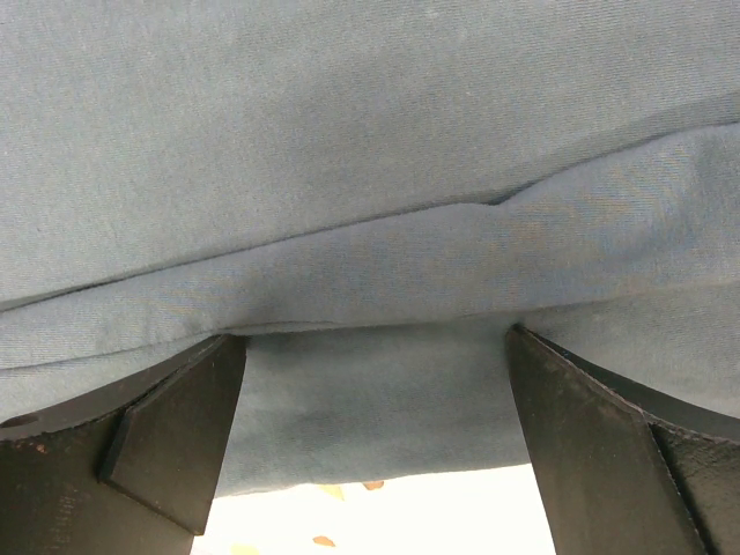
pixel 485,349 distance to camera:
15.1 centimetres
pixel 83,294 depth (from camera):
15.3 centimetres
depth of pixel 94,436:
7.1 centimetres
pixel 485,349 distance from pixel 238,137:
10.3 centimetres
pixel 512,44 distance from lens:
12.3 centimetres
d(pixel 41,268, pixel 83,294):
1.7 centimetres
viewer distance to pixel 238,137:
13.5 centimetres
